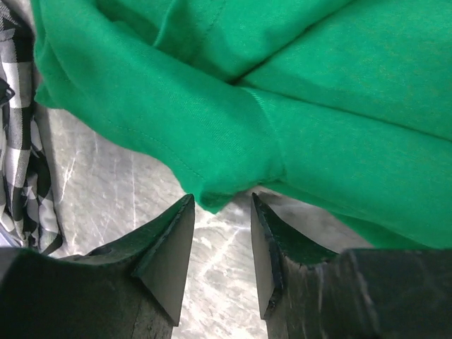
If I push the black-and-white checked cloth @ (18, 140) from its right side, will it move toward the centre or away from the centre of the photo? away from the centre
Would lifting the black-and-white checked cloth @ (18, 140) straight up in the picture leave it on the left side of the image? yes
